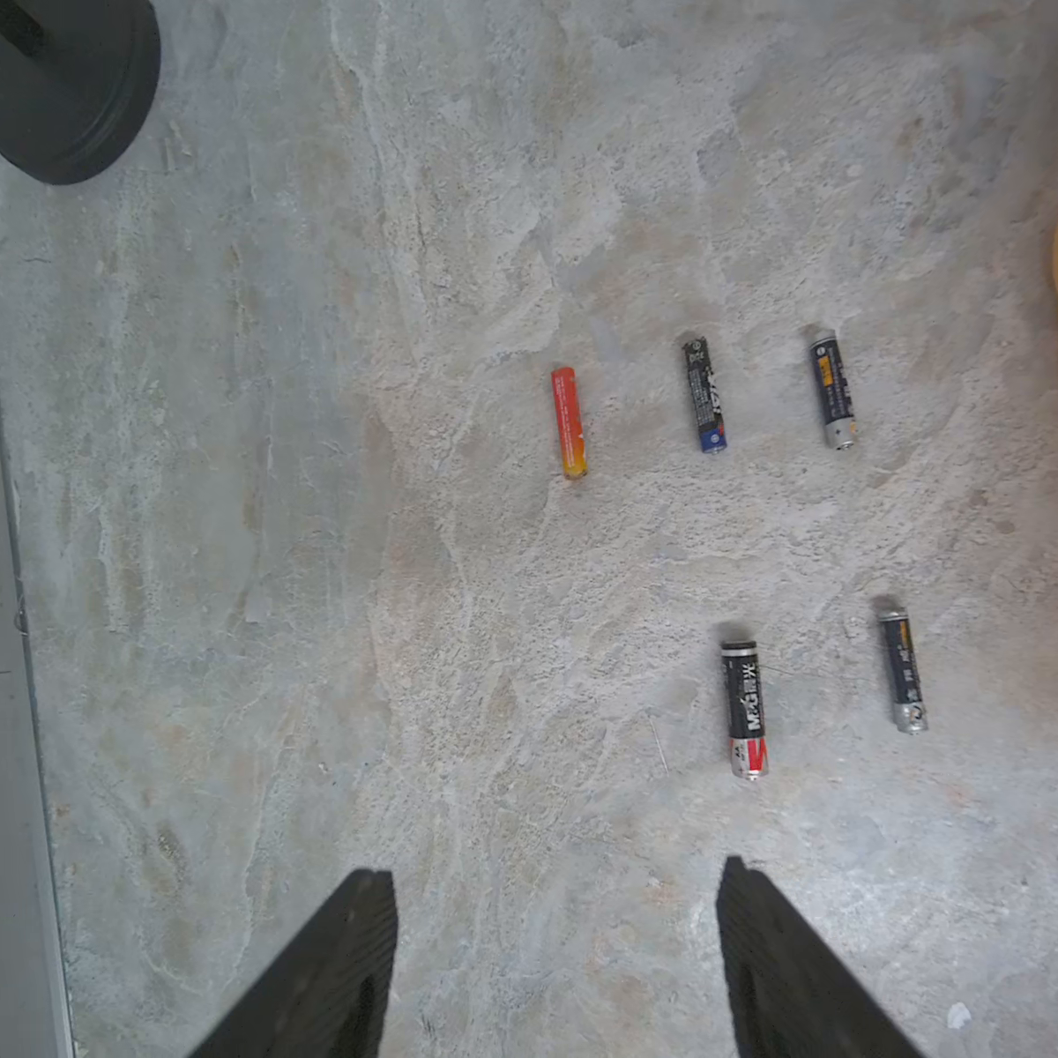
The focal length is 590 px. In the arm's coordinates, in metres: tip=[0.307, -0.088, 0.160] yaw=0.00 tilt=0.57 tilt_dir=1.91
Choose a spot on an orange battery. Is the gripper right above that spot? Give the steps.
Orange battery: at (568, 413)
Spot straight below the gripper: (640, 706)
Offset right in the image ≈ -0.027 m
Offset up in the image ≈ 0.112 m
Image right, in the arm's axes = (cos(yaw), sin(yaw)) = (cos(0.00), sin(0.00)) = (1.000, 0.000)
Image up, in the arm's axes = (-sin(yaw), cos(yaw)) = (0.000, 1.000)
Move = offset right × image right + offset up × image up = -0.027 × (1.000, 0.000) + 0.112 × (0.000, 1.000) = (-0.027, 0.112) m
Target = tip + move = (0.307, -0.088) + (-0.027, 0.112) = (0.280, 0.024) m
Distance to move = √((-0.027)² + 0.112²) = 0.115 m
Lined up (within 0.02 m)? 0.115 ≥ 0.02, so no
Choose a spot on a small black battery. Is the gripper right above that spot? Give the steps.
Small black battery: at (744, 692)
Spot straight below the gripper: (640, 706)
Offset right in the image ≈ 0.040 m
Offset up in the image ≈ 0.008 m
Image right, in the arm's axes = (cos(yaw), sin(yaw)) = (cos(0.00), sin(0.00)) = (1.000, 0.000)
Image up, in the arm's axes = (-sin(yaw), cos(yaw)) = (0.000, 1.000)
Move = offset right × image right + offset up × image up = 0.040 × (1.000, 0.000) + 0.008 × (0.000, 1.000) = (0.040, 0.008) m
Target = tip + move = (0.307, -0.088) + (0.040, 0.008) = (0.347, -0.080) m
Distance to move = √(0.040² + 0.008²) = 0.041 m
Lined up (within 0.02 m)? 0.041 ≥ 0.02, so no
